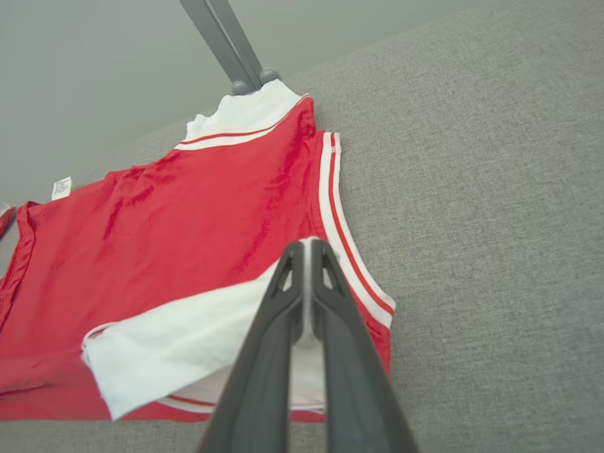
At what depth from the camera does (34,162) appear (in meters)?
0.837

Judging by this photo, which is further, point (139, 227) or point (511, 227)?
point (139, 227)

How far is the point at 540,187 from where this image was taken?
0.628ft

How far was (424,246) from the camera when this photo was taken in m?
0.198

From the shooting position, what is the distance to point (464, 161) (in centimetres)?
21.8

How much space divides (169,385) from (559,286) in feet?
0.646

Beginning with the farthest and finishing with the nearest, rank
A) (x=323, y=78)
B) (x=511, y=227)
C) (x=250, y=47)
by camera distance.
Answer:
(x=250, y=47), (x=323, y=78), (x=511, y=227)

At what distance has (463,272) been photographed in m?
0.183

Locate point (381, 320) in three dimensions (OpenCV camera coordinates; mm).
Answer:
(46, 54, 180)

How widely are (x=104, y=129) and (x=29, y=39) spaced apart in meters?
0.228

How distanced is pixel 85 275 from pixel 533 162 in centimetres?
38.5

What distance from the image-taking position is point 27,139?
0.772 meters

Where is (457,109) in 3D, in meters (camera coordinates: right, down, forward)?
(0.123, -0.092, 0.244)

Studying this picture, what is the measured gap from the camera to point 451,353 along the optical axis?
167 mm

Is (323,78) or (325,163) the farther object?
(323,78)

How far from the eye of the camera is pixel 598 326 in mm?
150

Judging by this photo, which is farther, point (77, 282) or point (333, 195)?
point (77, 282)

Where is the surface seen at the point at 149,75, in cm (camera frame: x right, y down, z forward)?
(-32.1, -31.9, 63.8)

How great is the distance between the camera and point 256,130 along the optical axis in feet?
1.002

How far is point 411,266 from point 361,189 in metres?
0.071

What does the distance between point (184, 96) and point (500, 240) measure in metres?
0.696

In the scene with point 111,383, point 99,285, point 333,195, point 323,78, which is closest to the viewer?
point 111,383

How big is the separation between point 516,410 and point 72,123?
0.951m
